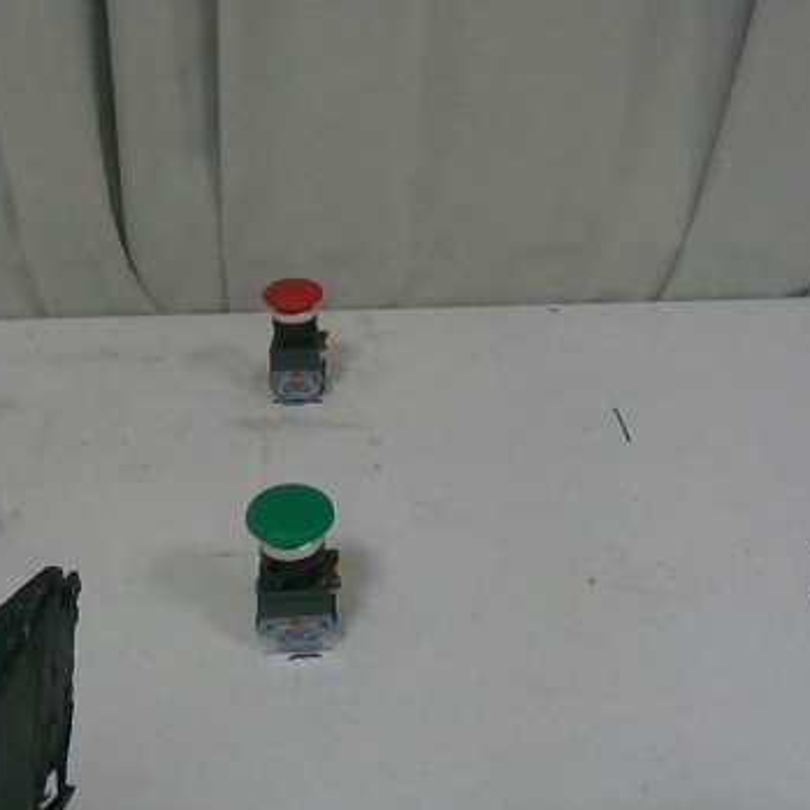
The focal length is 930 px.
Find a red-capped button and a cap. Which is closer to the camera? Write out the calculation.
Red-capped button: at (291, 295), depth ≈ 57.6 cm
Cap: at (291, 516), depth ≈ 40.2 cm
Depths: 40.2 < 57.6
Closer: cap
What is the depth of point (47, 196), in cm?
63.5
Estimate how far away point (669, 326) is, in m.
0.681
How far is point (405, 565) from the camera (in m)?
0.474
